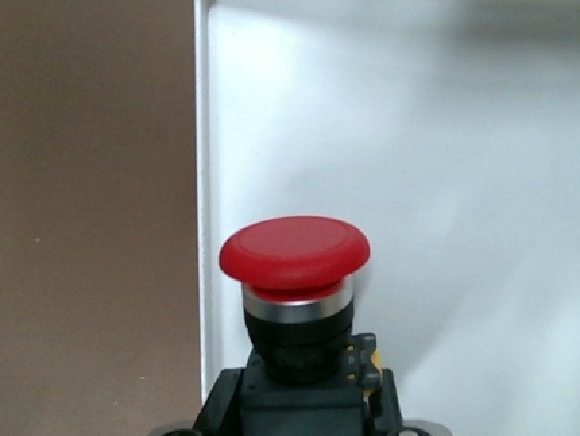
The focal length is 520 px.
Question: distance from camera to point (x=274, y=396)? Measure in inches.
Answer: 5.4 inches.

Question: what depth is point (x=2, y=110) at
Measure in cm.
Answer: 33.6 centimetres.

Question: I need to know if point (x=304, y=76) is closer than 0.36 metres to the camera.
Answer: Yep.

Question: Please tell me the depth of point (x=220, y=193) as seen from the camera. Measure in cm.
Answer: 19.0 centimetres.

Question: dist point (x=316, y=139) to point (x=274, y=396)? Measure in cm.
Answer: 9.0 centimetres.

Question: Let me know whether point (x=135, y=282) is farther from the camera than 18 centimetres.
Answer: Yep.

